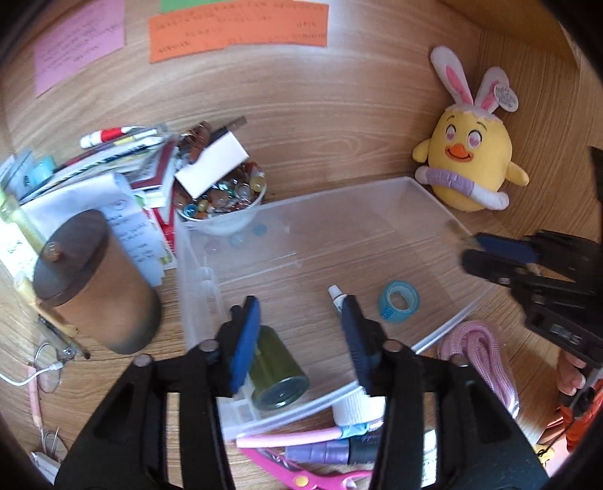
[request] What distance is there between the dark green jar at (278, 372) and the white ointment tube at (336, 297) (cm)?
[reply] Approximately 9.8 centimetres.
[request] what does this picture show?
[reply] a cluttered wooden desk area with a clear plastic bin in the middle, a yellow plush toy behind it and robot gripper jaws in front.
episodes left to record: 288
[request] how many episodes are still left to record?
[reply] there are 288 episodes left to record.
[request] Straight-line distance, the blue tape roll at (398, 302) to the yellow chick plush at (471, 162) (cm)?
[reply] Approximately 23.5 centimetres.
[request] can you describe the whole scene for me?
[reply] a clear plastic bin sits on a wooden surface with a dark green cylinder, a small white tube and a blue tape roll inside. around it are a bowl of beads, a brown lidded container, a pile of papers and pens, pink scissors, pink cord and a yellow chick plush with bunny ears. black gripper jaws with blue tips reach in from the bottom, and colored paper notes are stuck on the wood behind.
[request] Determine the additional camera distance of point (312, 318) over point (140, 401). Give it in cm.
[reply] Approximately 16.2 centimetres.
[request] what depth is the yellow chick plush at (471, 162) at
Give it in cm.
[reply] Approximately 25.4 centimetres.
